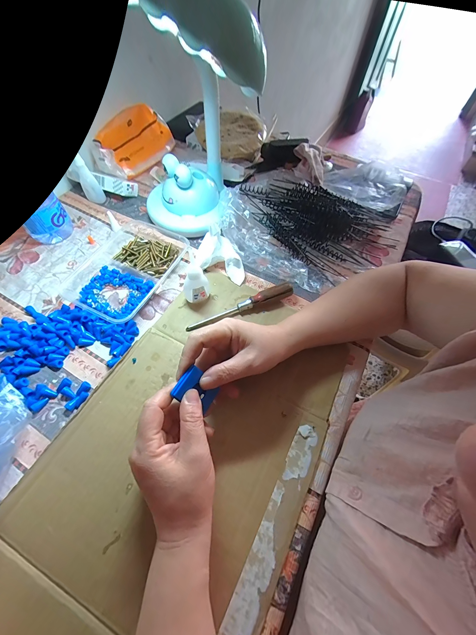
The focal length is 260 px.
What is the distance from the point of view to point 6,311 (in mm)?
352

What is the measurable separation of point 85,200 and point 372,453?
59.3 cm

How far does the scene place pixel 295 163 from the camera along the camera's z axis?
0.54 m

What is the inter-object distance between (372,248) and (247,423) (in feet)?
1.16

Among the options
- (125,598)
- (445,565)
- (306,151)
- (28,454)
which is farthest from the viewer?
(306,151)

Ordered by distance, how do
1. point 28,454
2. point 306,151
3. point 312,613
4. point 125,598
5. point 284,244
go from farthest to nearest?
point 306,151 > point 284,244 > point 28,454 > point 125,598 > point 312,613

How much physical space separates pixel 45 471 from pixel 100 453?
2.01 inches

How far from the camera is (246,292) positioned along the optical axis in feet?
1.24

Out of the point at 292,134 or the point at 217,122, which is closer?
the point at 217,122

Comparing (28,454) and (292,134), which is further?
(292,134)

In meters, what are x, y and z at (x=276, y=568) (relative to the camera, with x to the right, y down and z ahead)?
(0.035, 0.224, 0.229)

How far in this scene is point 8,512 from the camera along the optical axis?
9.36 inches

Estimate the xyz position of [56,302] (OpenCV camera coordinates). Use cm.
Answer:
(-25.5, -2.1, 35.9)

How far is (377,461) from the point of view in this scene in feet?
0.78

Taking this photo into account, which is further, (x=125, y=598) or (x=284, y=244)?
(x=284, y=244)

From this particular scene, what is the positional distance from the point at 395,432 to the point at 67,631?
314 millimetres

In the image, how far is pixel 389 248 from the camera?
44.2 cm

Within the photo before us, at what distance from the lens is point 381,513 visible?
8.32 inches

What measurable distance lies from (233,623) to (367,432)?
197mm

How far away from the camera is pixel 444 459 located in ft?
0.65

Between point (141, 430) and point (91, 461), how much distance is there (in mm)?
101

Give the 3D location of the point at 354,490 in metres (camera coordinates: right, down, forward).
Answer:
(0.108, 0.160, 0.238)

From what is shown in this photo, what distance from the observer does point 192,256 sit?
415mm
